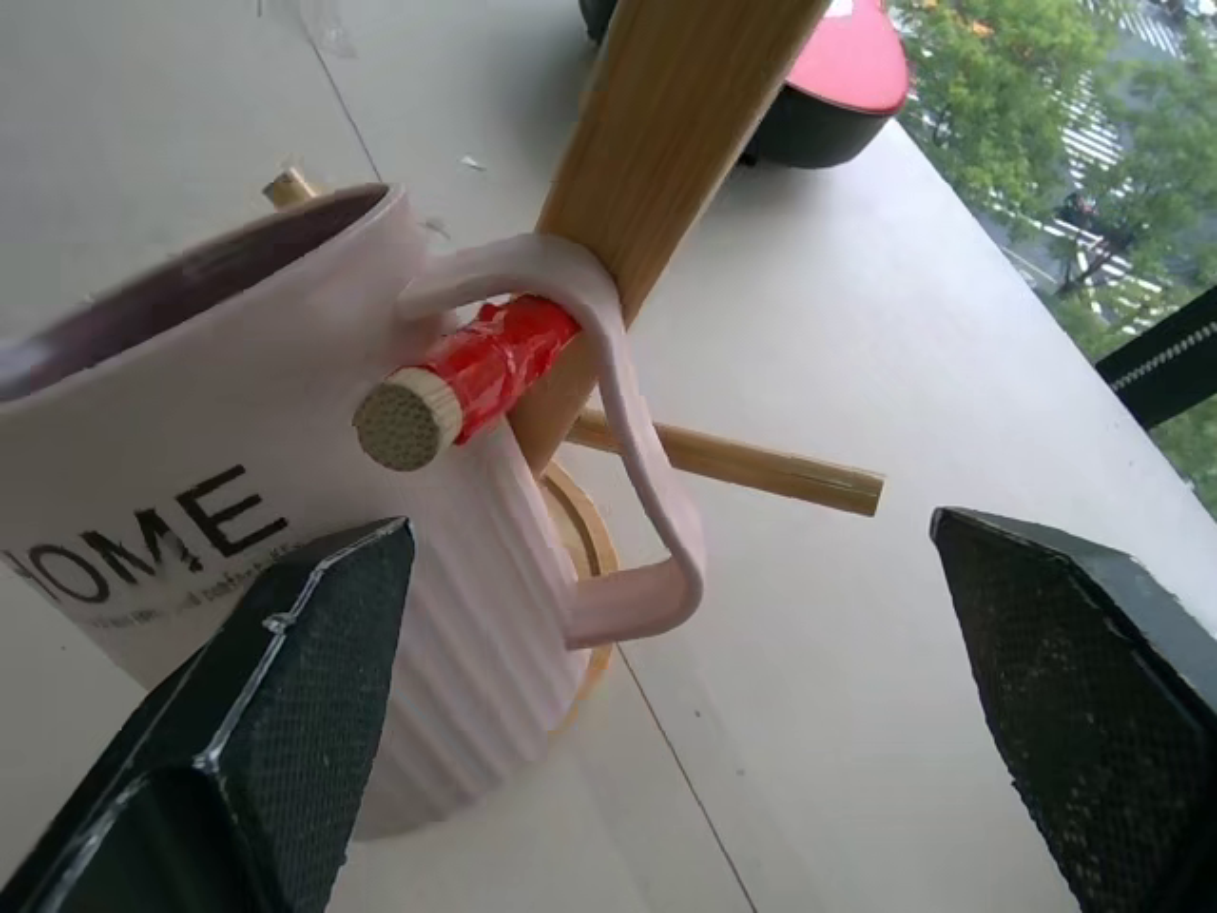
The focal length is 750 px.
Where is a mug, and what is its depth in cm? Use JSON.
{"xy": [179, 446], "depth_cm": 9.7}
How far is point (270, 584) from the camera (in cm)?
7.6
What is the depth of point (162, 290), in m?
0.128
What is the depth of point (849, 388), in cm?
39.0
